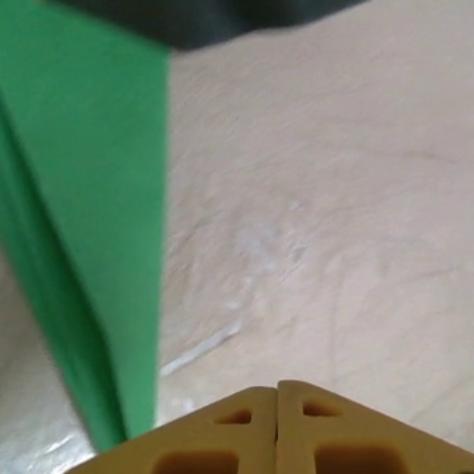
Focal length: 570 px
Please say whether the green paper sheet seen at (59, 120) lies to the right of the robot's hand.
No
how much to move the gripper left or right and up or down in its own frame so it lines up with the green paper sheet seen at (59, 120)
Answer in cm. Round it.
4 cm left, 4 cm up
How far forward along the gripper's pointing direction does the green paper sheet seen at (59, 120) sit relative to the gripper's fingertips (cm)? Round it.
About 4 cm
